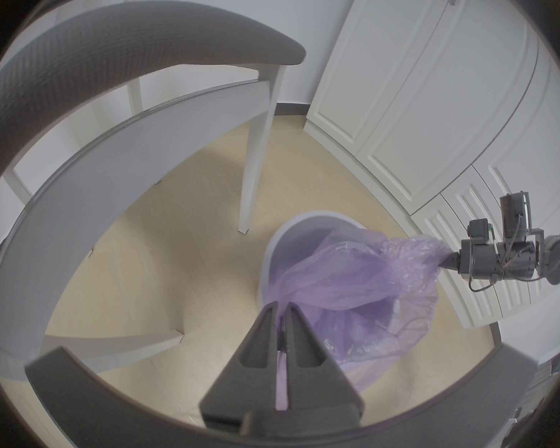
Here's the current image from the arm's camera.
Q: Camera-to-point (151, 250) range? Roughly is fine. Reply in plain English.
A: Its depth is about 36 cm.
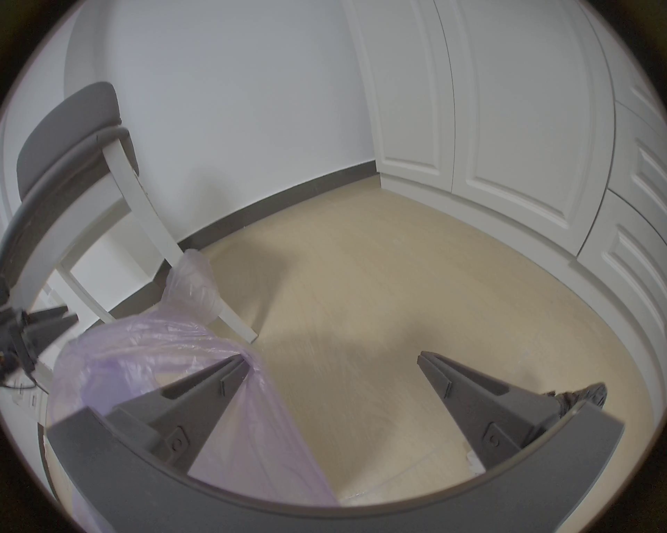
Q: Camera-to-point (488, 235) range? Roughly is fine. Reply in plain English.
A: Its depth is about 43 cm.
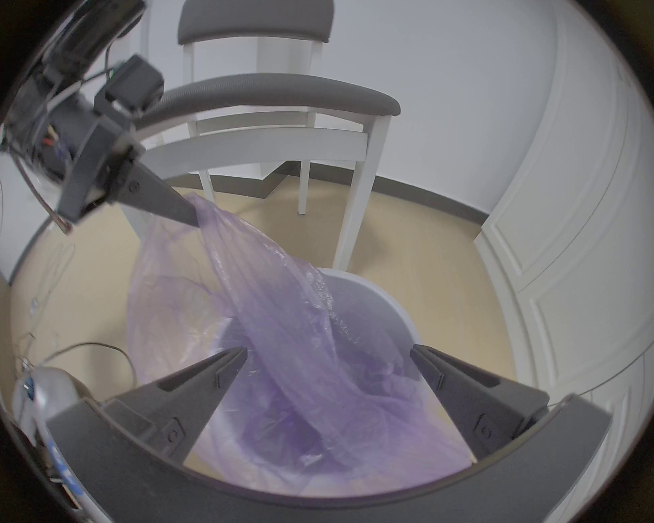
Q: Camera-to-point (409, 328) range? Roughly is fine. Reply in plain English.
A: Its depth is about 19 cm.
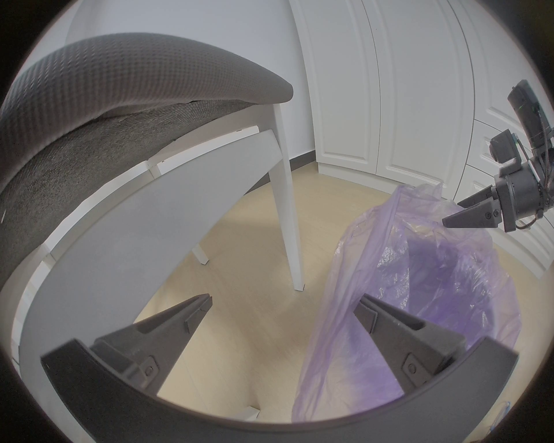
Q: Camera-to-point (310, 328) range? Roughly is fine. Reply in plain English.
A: Its depth is about 31 cm.
